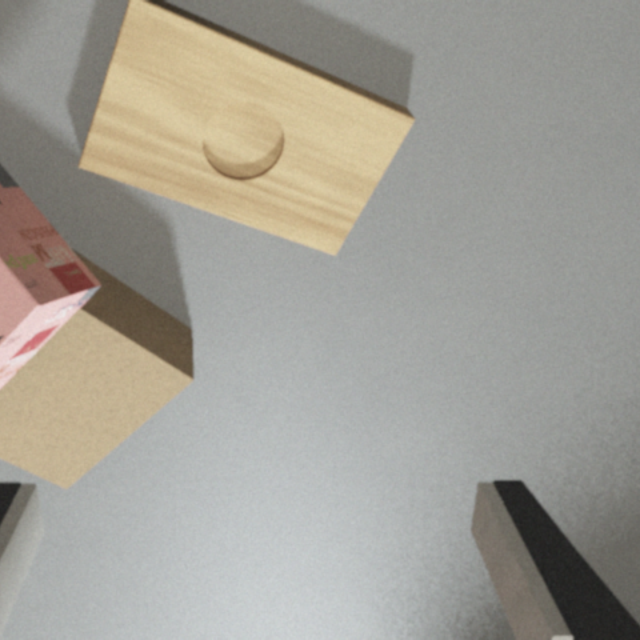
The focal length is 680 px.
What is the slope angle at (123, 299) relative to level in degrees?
90 degrees
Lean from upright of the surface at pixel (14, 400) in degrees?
90 degrees
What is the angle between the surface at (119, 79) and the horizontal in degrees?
0 degrees
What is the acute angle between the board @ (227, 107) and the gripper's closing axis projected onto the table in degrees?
24 degrees
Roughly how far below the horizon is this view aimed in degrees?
51 degrees
